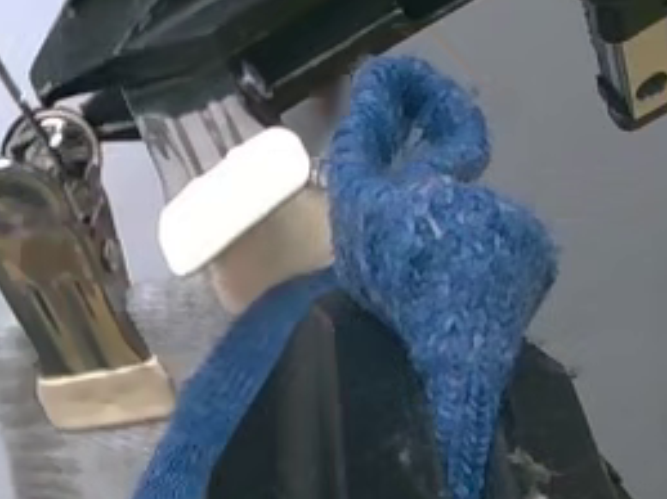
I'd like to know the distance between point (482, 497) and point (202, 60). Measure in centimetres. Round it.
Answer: 7 cm
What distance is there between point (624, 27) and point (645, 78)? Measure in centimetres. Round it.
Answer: 2 cm
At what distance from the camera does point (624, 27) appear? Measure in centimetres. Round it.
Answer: 13 cm
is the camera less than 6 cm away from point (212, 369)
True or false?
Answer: false
